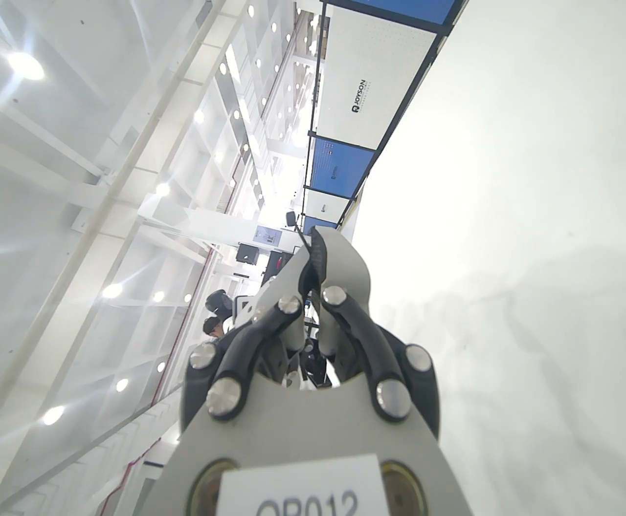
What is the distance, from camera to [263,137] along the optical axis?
704.2 cm

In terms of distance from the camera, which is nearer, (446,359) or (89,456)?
(446,359)

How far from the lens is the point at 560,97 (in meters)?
0.13

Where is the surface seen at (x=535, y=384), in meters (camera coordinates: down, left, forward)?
(0.069, -0.109, 0.109)

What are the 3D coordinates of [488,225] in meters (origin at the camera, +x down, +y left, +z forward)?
(-0.016, -0.130, 0.167)

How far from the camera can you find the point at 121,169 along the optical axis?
4.28 metres

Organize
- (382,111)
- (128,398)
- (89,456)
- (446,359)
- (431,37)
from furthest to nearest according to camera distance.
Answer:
(128,398) > (89,456) > (382,111) > (431,37) > (446,359)

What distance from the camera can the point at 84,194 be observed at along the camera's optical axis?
4051 mm

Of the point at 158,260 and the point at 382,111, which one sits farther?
the point at 158,260

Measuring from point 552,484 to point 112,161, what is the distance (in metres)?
6.21

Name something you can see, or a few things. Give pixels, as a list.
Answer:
- zip tie [299,231]

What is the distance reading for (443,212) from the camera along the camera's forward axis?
22.9 centimetres

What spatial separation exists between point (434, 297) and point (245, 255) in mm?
5503

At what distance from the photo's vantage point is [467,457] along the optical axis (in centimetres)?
13.3

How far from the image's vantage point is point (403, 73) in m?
2.11

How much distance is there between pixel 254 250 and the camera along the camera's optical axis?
214.23 inches

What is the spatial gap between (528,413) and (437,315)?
0.09 meters

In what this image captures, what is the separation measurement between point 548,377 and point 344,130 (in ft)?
10.30
